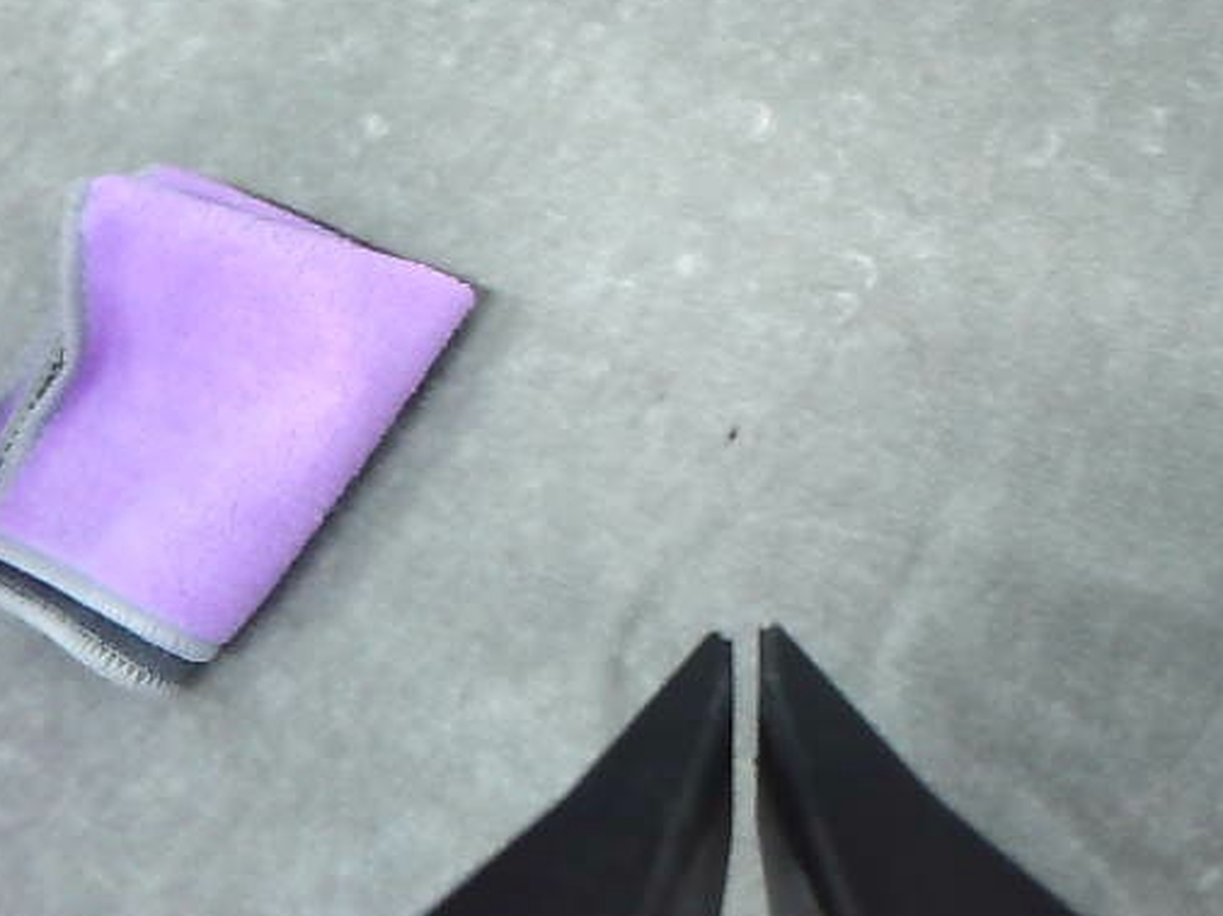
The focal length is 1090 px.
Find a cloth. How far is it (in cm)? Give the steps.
Pixel: (202, 413)
Endpoints: (80, 662), (292, 213)
Apparent size = √((292 - 80)² + (662 - 213)²) = 497 px
Physical size ≈ 13.6 cm
Distance from the camera = focal length · physical size / apparent size = 1090 · 13.6 / 497 = 29.8 cm
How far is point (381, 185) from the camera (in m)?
0.348
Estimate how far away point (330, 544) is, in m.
0.295
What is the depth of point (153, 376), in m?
0.319
